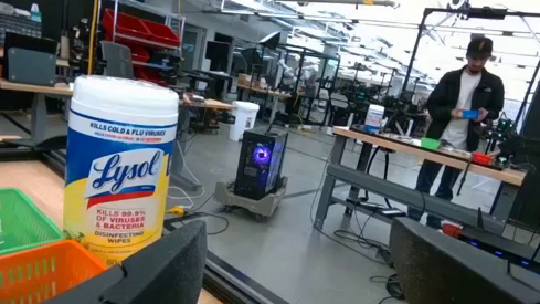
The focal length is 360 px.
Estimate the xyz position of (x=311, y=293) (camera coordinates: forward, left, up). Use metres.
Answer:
(1.919, -0.229, -0.774)

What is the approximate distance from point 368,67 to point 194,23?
248.9 centimetres

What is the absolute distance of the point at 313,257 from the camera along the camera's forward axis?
7.644ft

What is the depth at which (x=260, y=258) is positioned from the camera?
217.2 cm

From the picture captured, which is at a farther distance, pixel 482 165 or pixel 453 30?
pixel 453 30

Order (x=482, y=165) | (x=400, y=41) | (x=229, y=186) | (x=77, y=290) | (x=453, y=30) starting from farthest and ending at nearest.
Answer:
(x=400, y=41) → (x=453, y=30) → (x=229, y=186) → (x=482, y=165) → (x=77, y=290)

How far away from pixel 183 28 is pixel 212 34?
45.8cm

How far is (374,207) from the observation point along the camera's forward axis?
279.2 centimetres

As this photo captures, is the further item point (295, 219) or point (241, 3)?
point (241, 3)

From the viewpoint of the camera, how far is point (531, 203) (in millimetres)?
2386

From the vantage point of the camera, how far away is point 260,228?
2.568 meters

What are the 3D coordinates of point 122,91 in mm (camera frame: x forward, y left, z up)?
(325, 135, 55)

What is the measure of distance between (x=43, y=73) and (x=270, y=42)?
330.4 cm

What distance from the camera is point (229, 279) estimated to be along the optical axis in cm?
41.4

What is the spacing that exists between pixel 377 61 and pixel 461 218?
3231 mm

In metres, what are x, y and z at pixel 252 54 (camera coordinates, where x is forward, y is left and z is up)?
(5.070, 0.250, 1.350)

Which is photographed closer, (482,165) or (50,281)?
(50,281)

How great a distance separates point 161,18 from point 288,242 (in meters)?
3.688

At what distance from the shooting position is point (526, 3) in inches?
155.26

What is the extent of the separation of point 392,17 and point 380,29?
8.41 inches

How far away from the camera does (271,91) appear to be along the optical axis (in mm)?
4962

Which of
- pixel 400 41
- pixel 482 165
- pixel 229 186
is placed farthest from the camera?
pixel 400 41

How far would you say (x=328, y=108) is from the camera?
4.837 meters
